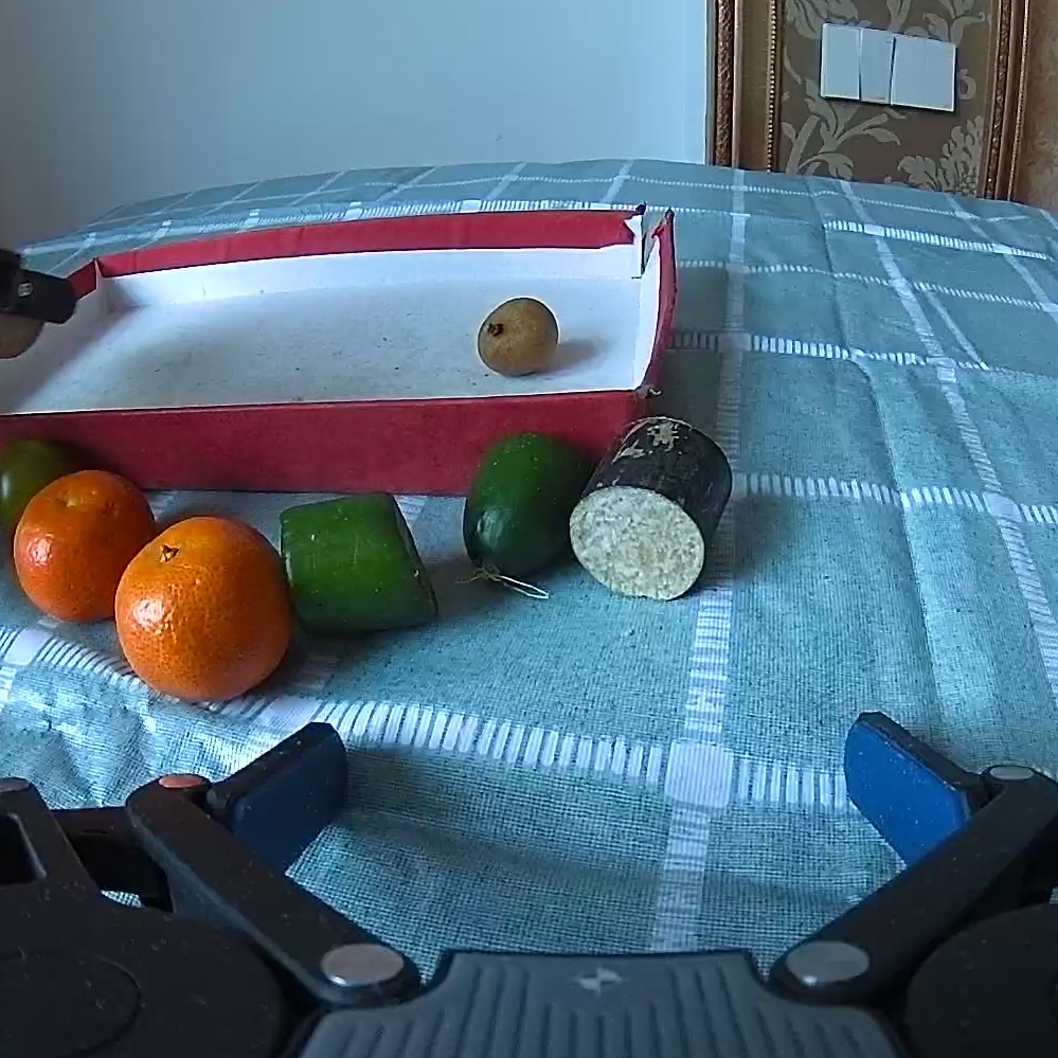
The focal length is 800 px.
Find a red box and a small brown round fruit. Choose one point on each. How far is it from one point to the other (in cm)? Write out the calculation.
Red box: at (278, 359), depth ~ 31.5 cm
Small brown round fruit: at (519, 335), depth ~ 28.2 cm
Difference across the image ~ 10.9 cm
Depth difference = 31.5 - 28.2 = 3.3 cm
Total distance = sqrt(difference across the image**2 + depth difference**2) = sqrt(10.9**2 + 3.3**2) = 11.4 cm
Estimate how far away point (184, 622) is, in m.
0.15
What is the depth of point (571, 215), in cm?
36.2
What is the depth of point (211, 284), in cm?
37.9
